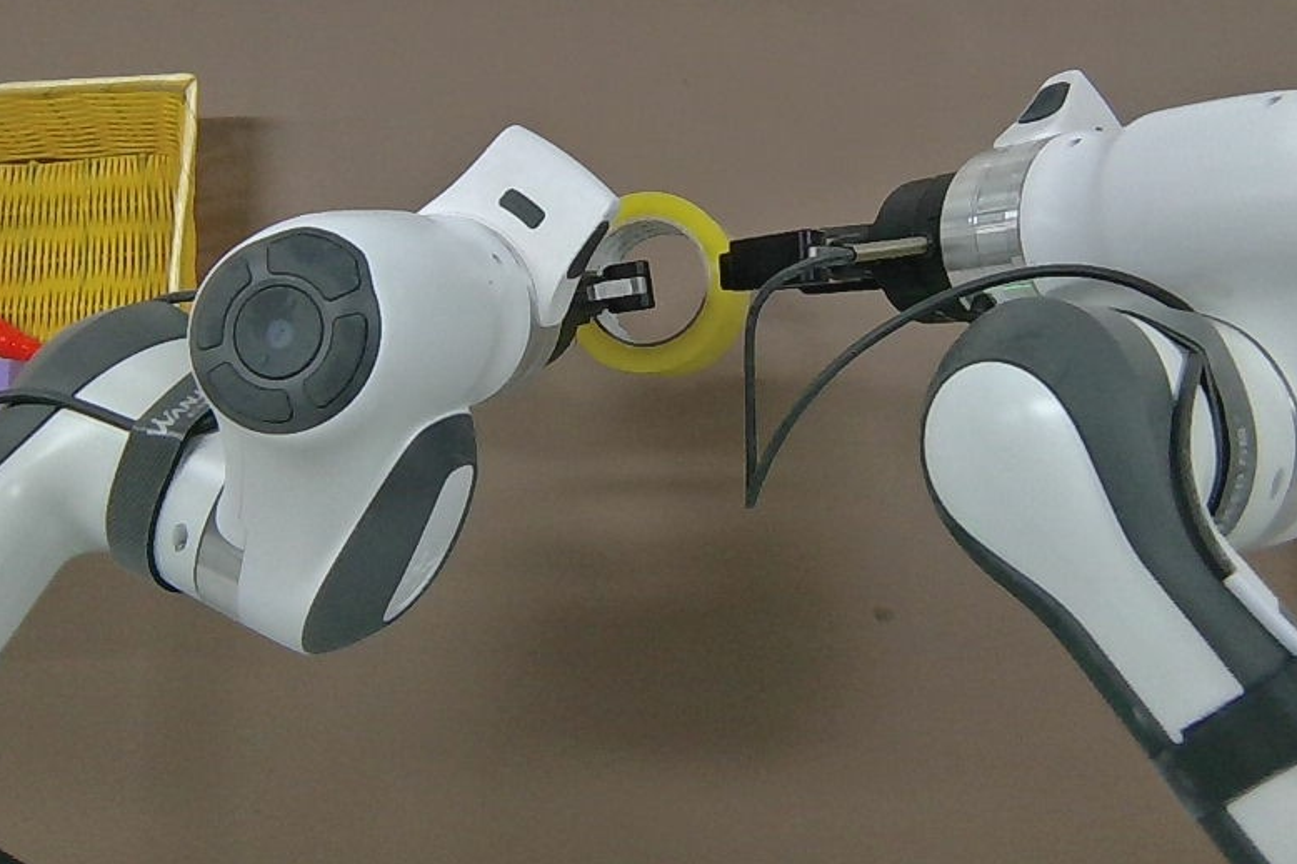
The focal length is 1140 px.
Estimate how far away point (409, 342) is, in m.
0.402
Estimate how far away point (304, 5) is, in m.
0.906
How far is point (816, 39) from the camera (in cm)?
91.1
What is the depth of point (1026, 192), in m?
0.512
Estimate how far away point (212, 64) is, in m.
0.896
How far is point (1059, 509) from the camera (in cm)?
39.0
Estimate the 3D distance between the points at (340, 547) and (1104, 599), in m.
0.272
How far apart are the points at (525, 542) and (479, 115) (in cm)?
33.2
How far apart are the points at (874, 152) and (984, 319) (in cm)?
49.5
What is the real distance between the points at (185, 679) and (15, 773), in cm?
13.4
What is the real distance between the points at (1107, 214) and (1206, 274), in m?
0.045
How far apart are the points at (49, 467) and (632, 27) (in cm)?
58.4
